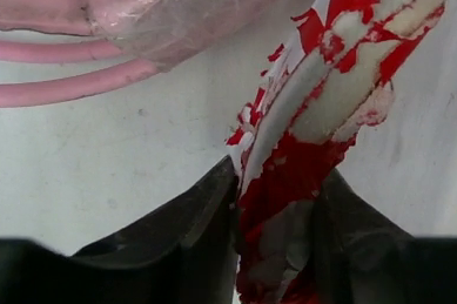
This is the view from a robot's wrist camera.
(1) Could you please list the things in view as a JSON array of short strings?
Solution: ["black gripper fingers", "strip with peeling red coating", "pink cord-like loops", "clear plastic wrapping", "white surface"]
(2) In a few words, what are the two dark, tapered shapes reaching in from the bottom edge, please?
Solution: the gripper's fingers
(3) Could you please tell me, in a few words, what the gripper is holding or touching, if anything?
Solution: a strip with peeling red coating
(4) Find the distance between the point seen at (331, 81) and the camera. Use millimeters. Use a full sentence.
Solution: The depth at the point seen at (331, 81) is 88mm.
